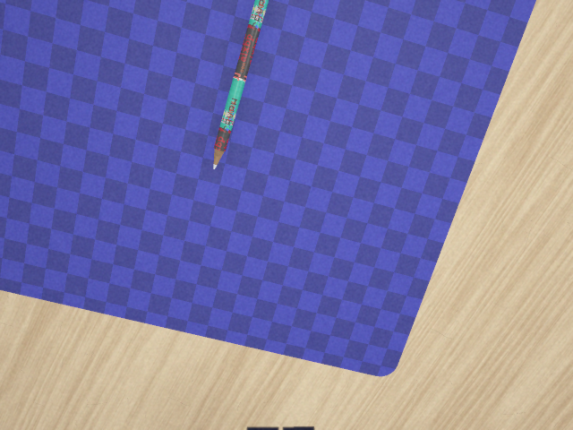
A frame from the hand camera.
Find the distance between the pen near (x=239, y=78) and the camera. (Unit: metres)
About 0.299 metres from the camera.
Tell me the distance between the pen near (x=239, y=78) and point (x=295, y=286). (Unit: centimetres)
approx 16.5 centimetres
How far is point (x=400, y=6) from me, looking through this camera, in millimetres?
Looks like 298 millimetres.
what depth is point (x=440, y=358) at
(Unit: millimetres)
Roughly 370 millimetres.
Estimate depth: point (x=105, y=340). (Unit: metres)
Roughly 0.359 metres from the viewpoint.
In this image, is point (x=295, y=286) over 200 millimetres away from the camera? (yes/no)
Yes.
